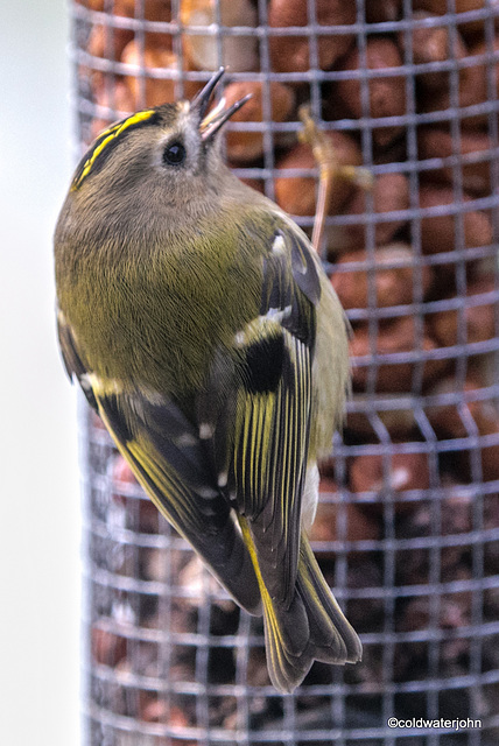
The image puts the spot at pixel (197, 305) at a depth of 25.2 cm.
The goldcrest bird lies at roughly 25.2 cm from the camera.
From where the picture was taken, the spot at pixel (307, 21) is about 28.5 cm away.
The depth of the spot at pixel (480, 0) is 28.9 cm.
